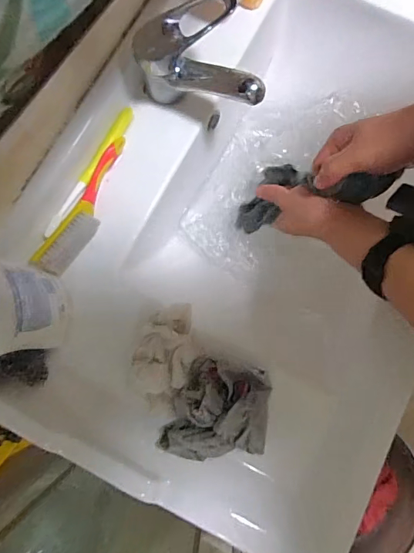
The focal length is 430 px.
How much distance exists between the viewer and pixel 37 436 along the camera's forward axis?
44.6cm

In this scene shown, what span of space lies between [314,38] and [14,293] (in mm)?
519

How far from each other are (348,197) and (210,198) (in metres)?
0.233

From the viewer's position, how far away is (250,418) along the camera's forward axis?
0.424 m

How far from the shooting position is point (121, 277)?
0.530 m

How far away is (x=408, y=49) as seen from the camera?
56.3 cm

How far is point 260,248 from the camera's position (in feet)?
1.996

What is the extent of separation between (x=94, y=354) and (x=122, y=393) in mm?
54

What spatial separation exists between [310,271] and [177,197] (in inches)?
8.70

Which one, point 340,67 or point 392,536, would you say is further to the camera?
point 392,536

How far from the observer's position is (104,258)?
0.528 meters

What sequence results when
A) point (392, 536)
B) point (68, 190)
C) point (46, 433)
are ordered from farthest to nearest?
point (392, 536) > point (68, 190) > point (46, 433)

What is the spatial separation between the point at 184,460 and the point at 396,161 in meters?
0.370

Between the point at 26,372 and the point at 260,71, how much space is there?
50.5 centimetres

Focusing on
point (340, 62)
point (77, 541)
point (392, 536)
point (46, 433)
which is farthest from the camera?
point (392, 536)

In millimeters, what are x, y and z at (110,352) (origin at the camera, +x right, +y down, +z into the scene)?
(-106, 81, 501)

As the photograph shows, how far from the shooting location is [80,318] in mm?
506

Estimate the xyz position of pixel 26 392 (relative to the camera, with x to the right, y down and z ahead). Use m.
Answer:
(-0.179, 0.113, 0.461)

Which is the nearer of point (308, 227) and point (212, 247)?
point (308, 227)

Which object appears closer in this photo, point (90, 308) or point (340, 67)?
point (90, 308)

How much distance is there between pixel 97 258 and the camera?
52.5 cm

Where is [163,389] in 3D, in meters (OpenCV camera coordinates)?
(-0.042, 0.111, 0.451)

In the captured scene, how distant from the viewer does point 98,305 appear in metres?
0.514
